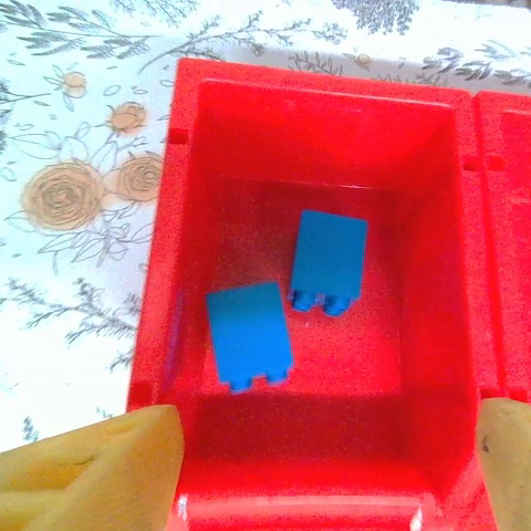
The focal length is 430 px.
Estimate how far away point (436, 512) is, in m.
0.162
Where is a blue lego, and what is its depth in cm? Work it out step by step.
Position in the image: (247, 318)
Opposite edges: (240, 288), (257, 375)
Size in pixels = √((257 − 240)² + (375 − 288)²) = 89 px
Actual size ≈ 3.7 cm
Distance from the camera = focal length × actual size ÷ size in pixels = 430 × 3.7 ÷ 89 = 17.9 cm
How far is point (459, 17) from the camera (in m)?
0.294
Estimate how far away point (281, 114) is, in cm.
18.0
